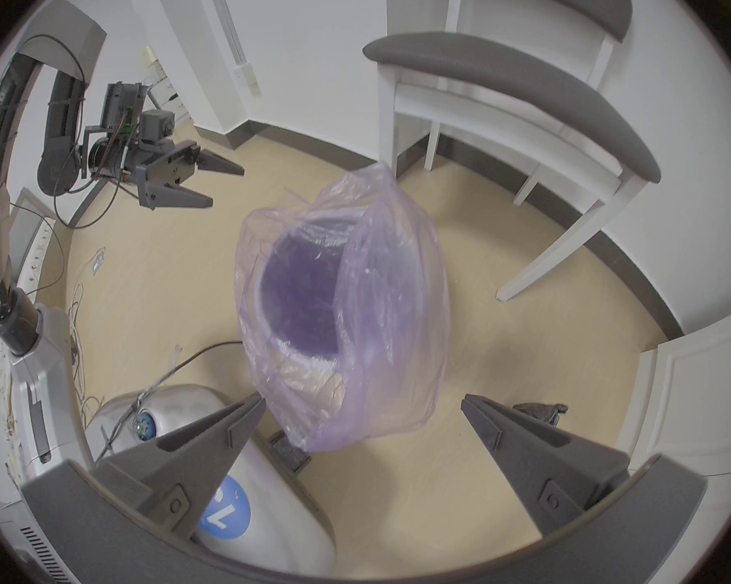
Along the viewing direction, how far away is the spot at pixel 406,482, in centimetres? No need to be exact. Approx. 36 centimetres
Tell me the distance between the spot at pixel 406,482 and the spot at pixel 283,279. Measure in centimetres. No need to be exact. Approx. 48 centimetres
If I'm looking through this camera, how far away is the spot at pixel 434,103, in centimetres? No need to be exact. Approx. 20 centimetres
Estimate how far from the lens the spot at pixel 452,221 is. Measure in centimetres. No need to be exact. Approx. 59 centimetres
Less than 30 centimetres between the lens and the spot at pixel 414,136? No
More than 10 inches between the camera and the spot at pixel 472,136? Yes
